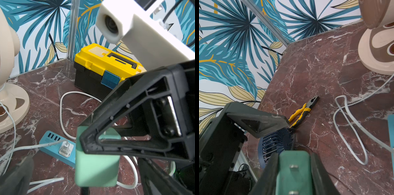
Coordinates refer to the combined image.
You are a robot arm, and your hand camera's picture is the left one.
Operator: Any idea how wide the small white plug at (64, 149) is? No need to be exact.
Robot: 0.03 m
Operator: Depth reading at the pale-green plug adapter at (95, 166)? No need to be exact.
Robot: 0.10 m
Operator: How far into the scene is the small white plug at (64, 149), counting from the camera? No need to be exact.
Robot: 0.31 m
